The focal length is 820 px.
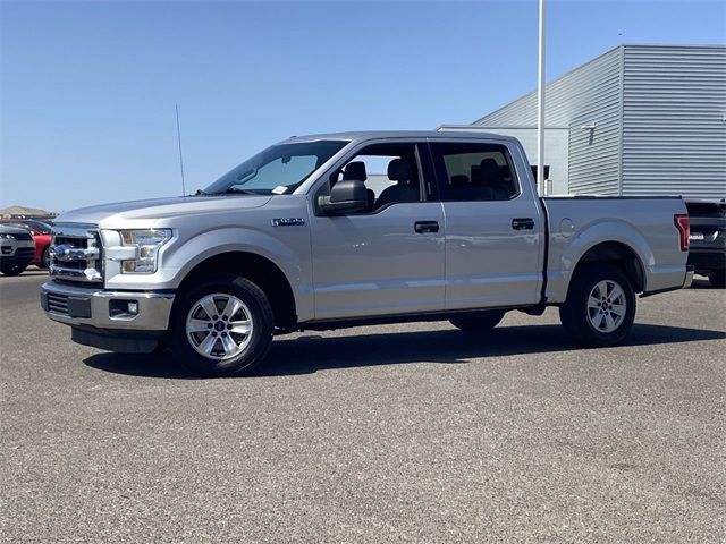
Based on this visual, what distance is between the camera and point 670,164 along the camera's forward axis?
30.1m

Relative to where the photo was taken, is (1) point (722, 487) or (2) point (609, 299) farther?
(2) point (609, 299)

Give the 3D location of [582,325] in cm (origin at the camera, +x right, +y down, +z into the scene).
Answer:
(222, 54, 828)

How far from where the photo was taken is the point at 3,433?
512 cm

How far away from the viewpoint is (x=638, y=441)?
16.2 ft

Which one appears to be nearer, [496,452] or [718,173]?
[496,452]

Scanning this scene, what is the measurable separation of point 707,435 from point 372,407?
2163mm

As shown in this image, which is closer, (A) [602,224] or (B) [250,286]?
(B) [250,286]

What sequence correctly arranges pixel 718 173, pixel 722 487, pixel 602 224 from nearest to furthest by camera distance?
pixel 722 487 < pixel 602 224 < pixel 718 173

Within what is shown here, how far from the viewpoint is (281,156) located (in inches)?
304

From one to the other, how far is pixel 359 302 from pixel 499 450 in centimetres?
272

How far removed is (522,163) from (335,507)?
5229mm

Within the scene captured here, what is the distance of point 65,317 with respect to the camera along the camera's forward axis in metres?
6.81

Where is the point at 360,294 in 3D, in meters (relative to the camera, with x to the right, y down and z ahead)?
(-0.02, 0.19, 7.19)

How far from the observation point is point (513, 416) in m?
5.48

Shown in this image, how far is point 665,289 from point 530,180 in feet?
6.68

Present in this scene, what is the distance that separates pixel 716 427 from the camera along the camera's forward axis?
5.28 metres

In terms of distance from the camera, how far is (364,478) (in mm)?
4219

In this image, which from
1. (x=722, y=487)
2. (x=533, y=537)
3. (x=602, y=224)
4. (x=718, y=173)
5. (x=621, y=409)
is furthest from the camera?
(x=718, y=173)

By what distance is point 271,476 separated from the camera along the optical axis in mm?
4258

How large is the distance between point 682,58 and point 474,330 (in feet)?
79.2

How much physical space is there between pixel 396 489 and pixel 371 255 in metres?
3.36

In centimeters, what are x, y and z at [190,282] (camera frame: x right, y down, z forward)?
(-141, 9, 669)
